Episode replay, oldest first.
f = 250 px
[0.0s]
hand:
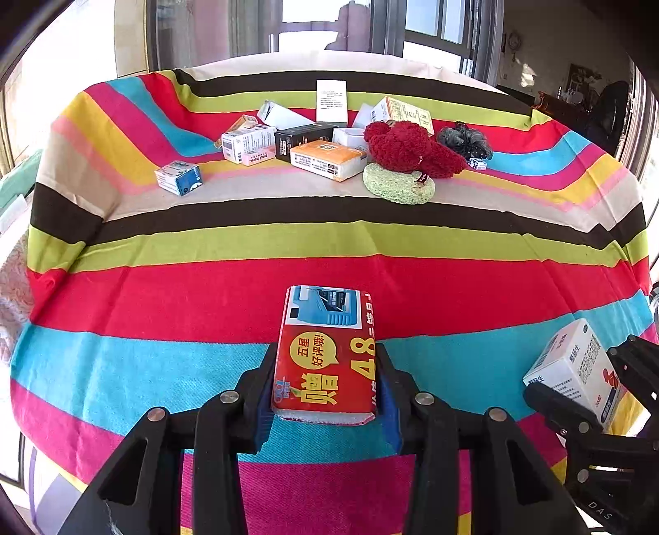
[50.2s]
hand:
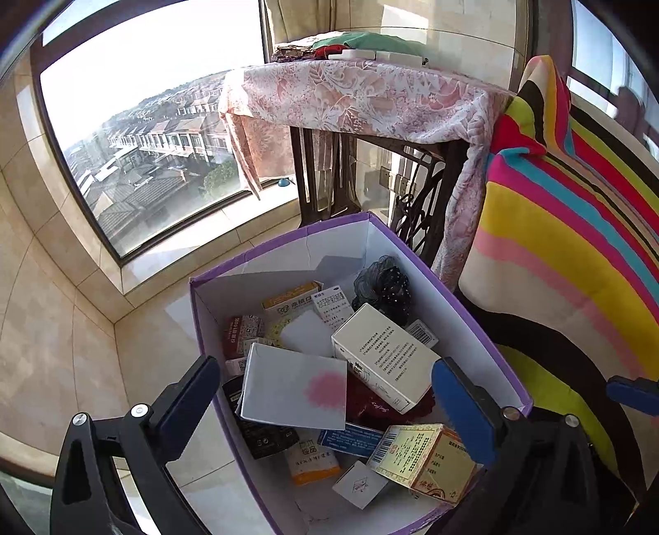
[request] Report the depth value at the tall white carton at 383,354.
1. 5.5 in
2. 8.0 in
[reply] 2.
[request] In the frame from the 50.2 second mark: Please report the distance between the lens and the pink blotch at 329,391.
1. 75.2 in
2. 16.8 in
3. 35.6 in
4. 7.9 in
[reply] 4.
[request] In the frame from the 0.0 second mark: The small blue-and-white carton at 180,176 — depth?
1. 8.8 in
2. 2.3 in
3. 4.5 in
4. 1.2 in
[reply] 1.
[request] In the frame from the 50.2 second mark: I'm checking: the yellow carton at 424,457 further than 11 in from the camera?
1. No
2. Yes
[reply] 1.
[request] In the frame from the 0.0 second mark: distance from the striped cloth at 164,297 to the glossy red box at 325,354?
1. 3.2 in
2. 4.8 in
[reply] 2.
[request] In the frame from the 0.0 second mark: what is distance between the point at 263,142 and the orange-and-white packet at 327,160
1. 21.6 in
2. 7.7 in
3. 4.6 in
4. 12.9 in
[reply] 3.
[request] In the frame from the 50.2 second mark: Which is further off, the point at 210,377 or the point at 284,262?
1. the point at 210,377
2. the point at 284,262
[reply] 2.
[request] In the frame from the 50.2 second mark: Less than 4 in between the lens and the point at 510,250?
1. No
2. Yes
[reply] 1.
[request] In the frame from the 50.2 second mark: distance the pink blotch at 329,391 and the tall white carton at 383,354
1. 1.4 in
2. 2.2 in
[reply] 2.
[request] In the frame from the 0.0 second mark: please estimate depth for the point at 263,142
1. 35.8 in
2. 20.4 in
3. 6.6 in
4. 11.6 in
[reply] 4.
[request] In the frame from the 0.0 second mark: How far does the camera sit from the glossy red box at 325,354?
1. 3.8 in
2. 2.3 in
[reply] 1.
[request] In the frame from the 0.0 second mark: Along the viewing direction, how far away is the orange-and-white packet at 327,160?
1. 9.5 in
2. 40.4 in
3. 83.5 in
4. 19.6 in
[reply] 1.
